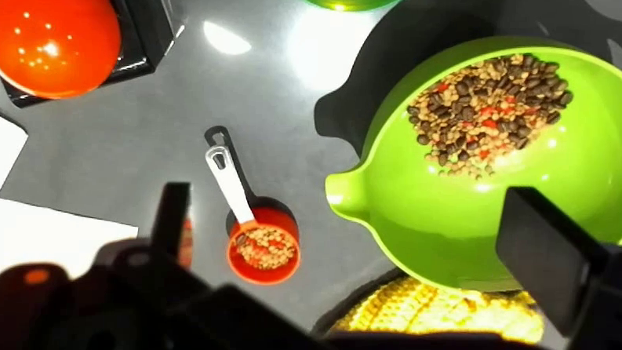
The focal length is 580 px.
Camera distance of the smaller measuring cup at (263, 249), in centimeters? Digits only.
50

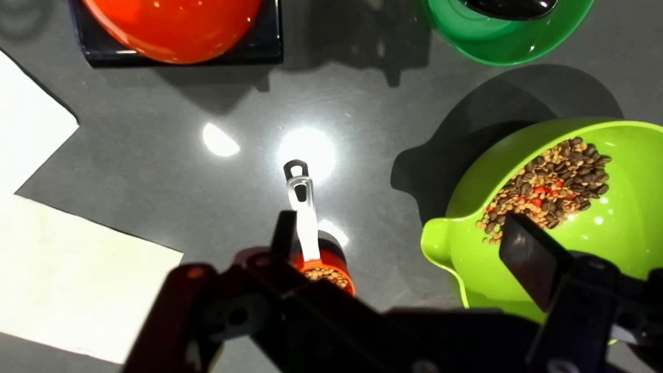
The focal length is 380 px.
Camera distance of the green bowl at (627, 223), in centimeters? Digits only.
33

